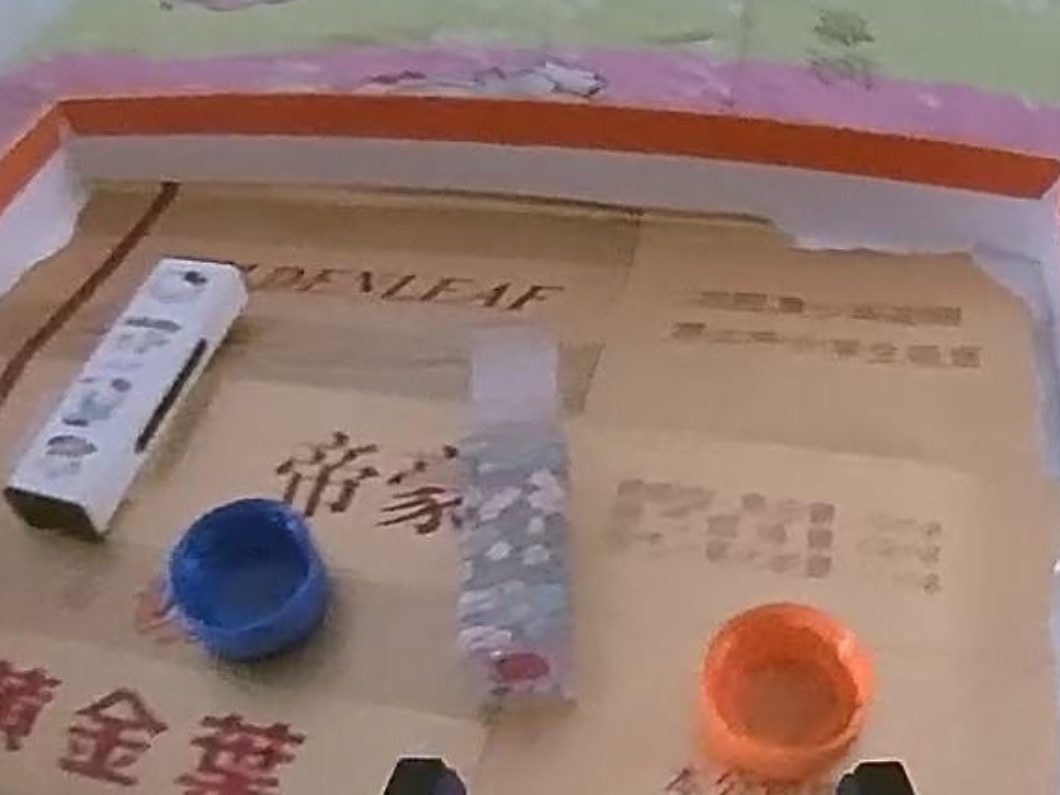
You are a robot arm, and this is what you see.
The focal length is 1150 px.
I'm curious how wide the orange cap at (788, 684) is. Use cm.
Approximately 3.0 cm.
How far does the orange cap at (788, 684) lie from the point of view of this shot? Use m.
It's 0.201 m away.
